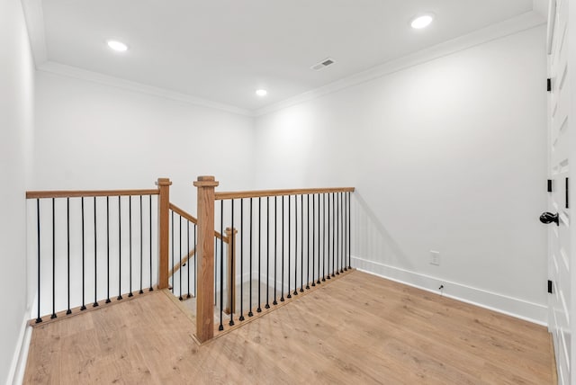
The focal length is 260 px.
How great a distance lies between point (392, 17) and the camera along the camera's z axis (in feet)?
6.79

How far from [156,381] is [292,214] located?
2894 mm

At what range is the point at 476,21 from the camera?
2.10 m

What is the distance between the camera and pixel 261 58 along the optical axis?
2732 millimetres

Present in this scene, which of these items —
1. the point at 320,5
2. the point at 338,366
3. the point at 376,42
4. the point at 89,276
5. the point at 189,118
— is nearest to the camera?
the point at 338,366

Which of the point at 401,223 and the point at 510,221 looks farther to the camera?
the point at 401,223

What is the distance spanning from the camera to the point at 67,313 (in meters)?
2.05

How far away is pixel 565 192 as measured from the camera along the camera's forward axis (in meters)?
1.10

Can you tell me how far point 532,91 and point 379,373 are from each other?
2.33 m

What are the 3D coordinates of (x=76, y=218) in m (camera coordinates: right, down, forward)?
(-2.41, 0.29, 2.97)

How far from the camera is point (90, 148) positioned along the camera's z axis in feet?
10.0

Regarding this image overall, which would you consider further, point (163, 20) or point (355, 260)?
point (355, 260)

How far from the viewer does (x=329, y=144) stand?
137 inches

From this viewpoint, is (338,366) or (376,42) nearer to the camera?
(338,366)

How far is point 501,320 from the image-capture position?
2.03m

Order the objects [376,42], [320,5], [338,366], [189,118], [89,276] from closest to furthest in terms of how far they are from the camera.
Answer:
[338,366] → [320,5] → [376,42] → [89,276] → [189,118]

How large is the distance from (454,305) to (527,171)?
4.09 feet

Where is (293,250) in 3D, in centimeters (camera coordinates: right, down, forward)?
(9, 91, 409)

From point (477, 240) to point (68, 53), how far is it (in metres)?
4.27

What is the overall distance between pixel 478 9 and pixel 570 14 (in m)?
1.48

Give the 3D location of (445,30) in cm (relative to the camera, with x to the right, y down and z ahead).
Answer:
(134, -138, 222)

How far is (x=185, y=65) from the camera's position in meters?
2.87

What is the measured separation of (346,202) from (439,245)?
3.57ft
